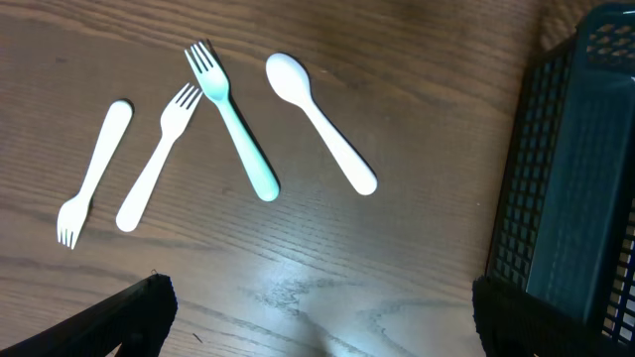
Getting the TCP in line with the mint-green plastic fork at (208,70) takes 10.6 centimetres left and 3.0 centimetres up.
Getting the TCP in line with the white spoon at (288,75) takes 3.0 centimetres left and 2.6 centimetres up.
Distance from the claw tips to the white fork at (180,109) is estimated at 27.2 centimetres.
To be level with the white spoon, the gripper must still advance 24.4 centimetres.
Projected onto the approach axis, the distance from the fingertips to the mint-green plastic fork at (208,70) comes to 24.8 centimetres.
